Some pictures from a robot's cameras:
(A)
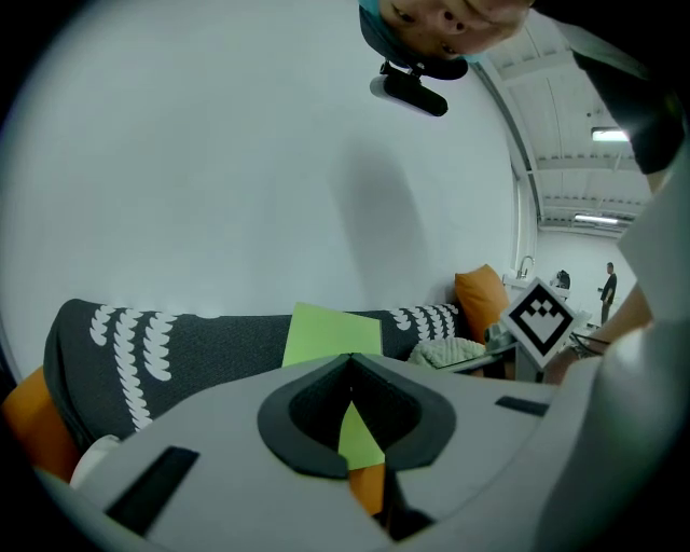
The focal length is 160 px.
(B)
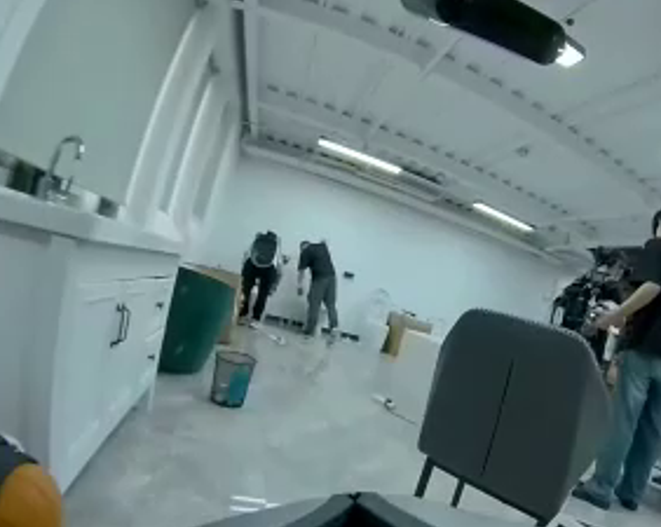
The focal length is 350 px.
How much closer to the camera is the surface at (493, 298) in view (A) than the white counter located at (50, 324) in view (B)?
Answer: 16.0 centimetres
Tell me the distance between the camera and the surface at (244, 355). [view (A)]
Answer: Around 18.9 centimetres
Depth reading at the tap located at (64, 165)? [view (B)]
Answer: Around 138.3 centimetres
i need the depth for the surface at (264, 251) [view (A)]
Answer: Around 25.8 centimetres
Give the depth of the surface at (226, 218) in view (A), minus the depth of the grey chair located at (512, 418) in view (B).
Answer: -45.4 centimetres
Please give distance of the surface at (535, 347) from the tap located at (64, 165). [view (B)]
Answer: Around 190.1 centimetres
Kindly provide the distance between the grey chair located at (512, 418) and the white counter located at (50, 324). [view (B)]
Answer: Around 97.1 centimetres
